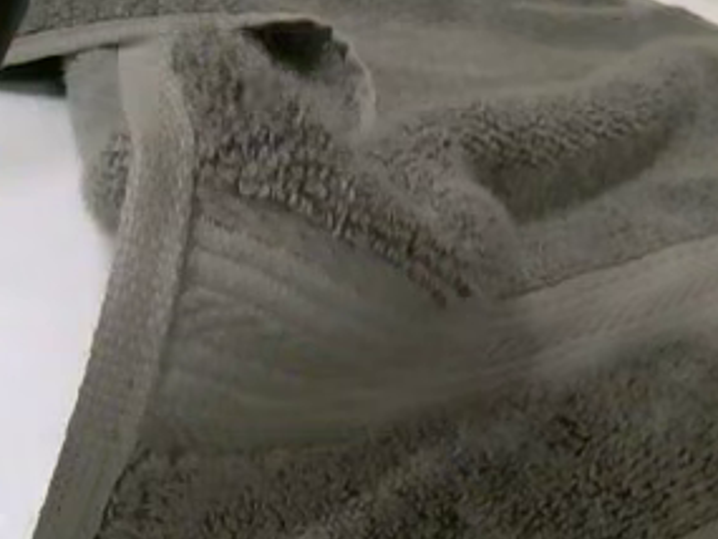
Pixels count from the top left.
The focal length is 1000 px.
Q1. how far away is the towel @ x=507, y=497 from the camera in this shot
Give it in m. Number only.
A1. 0.174

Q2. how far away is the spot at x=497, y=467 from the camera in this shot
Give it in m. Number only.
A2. 0.180

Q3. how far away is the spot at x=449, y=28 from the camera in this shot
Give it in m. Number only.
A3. 0.433

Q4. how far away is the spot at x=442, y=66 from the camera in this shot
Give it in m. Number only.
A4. 0.392

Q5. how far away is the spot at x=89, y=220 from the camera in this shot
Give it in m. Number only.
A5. 0.272

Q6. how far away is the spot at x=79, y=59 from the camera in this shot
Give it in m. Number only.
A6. 0.345

